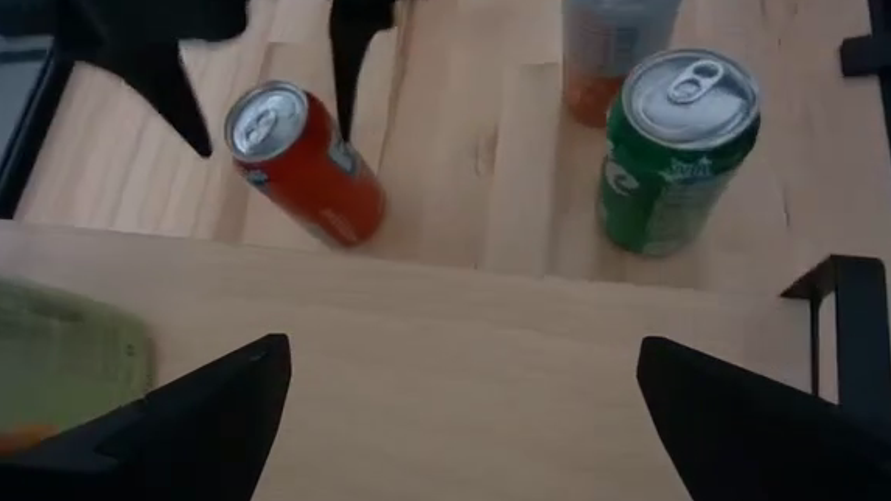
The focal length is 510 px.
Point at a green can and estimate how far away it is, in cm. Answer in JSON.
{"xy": [672, 150], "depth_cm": 21.7}
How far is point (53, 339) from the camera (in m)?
0.180
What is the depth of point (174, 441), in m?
0.065
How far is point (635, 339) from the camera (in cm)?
17.2
